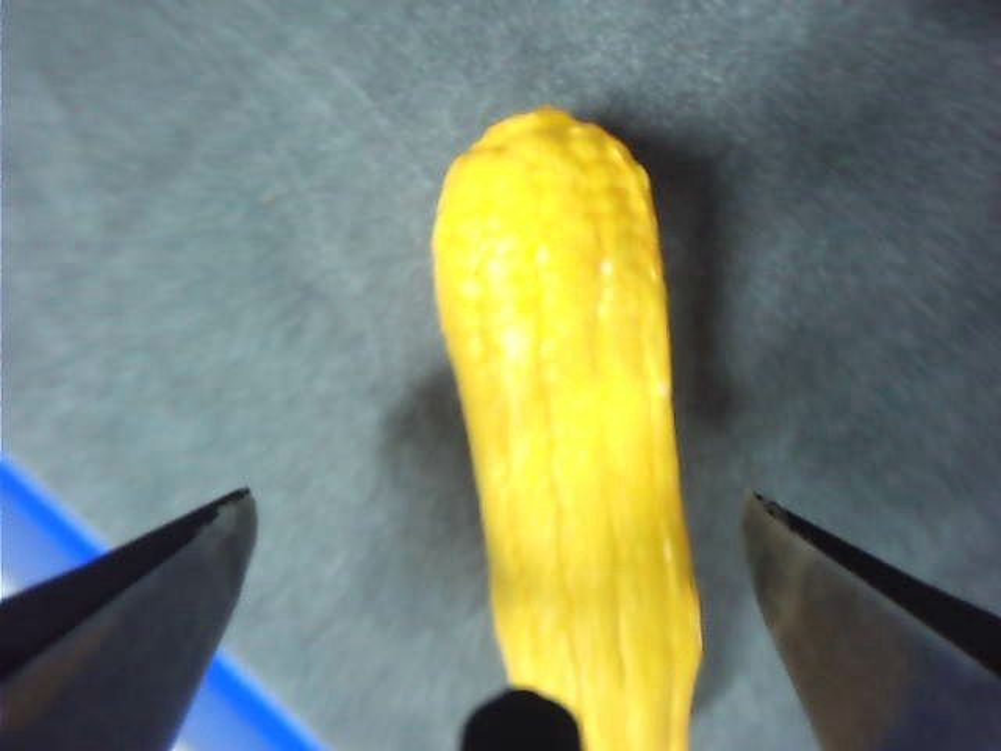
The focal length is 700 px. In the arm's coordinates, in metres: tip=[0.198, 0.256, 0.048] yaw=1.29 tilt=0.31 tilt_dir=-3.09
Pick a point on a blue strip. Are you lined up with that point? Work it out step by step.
Blue strip: pixel (252, 689)
Going straight down, the gripper lands at: (518, 542)
Error right in the picture: about -0.071 m
Error up in the picture: about -0.055 m
Picture right, in the arm's axes = (cos(yaw), sin(yaw)) = (cos(1.29), sin(1.29)) = (0.277, 0.961)
Picture up, in the arm's axes = (-sin(yaw), cos(yaw)) = (-0.961, 0.277)
Move = error right * picture right + error up * picture up = -0.071 * (0.277, 0.961) + (-0.055) * (-0.961, 0.277) = (0.033, -0.083) m
New position = tip + move = (0.198, 0.256) + (0.033, -0.083) = (0.231, 0.173) m
Length of the move = sqrt(0.033^2 + (-0.083)^2) = 0.089 m
Lined up (within 0.02 m)? 0.089 >= 0.02, so no
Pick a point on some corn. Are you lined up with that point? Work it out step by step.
Corn: pixel (571, 424)
Going straight down, the gripper lands at: (518, 542)
Error right in the picture: about 0.008 m
Error up in the picture: about 0.022 m
Picture right, in the arm's axes = (cos(yaw), sin(yaw)) = (cos(1.29), sin(1.29)) = (0.277, 0.961)
Picture up, in the arm's axes = (-sin(yaw), cos(yaw)) = (-0.961, 0.277)
Move = error right * picture right + error up * picture up = 0.008 * (0.277, 0.961) + 0.022 * (-0.961, 0.277) = (-0.019, 0.014) m
New position = tip + move = (0.198, 0.256) + (-0.019, 0.014) = (0.179, 0.270) m
Length of the move = sqrt((-0.019)^2 + 0.014^2) = 0.024 m
Lined up (within 0.02 m)? 0.024 >= 0.02, so no
